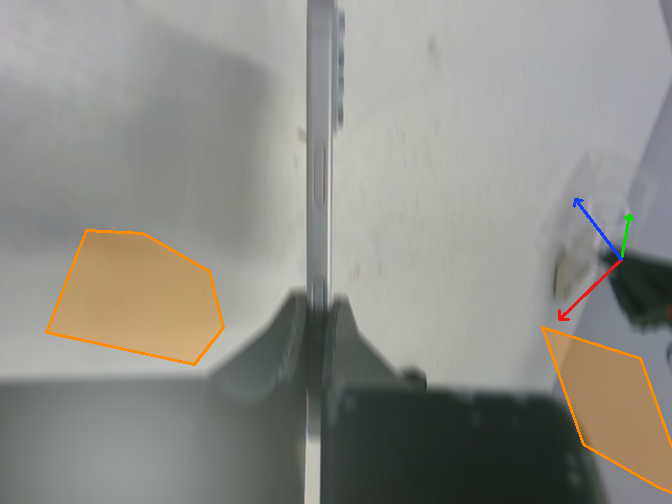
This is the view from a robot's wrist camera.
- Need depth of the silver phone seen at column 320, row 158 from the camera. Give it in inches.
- 5.2 in
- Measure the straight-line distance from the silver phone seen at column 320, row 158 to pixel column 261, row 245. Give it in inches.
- 5.0 in
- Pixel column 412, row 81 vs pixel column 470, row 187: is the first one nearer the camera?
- yes
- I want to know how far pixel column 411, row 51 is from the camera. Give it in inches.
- 11.2 in
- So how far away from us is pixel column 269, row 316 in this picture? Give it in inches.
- 10.7 in
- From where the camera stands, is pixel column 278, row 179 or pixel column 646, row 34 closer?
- pixel column 278, row 179
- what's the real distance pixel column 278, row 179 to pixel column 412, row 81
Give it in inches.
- 5.0 in
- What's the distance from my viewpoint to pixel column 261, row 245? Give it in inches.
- 9.9 in
